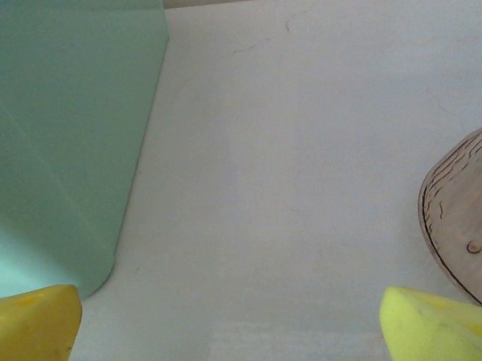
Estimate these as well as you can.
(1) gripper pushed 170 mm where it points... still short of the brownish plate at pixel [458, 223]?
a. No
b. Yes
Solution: a.
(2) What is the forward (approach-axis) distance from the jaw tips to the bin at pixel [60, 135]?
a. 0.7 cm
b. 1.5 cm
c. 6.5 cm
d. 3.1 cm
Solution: c.
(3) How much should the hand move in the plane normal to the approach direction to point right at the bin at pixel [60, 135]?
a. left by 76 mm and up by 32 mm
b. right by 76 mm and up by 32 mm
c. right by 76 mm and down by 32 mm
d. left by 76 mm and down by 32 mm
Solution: a.
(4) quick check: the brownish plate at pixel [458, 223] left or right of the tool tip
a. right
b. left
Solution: a.
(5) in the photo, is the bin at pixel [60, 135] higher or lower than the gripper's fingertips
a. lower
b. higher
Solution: b.
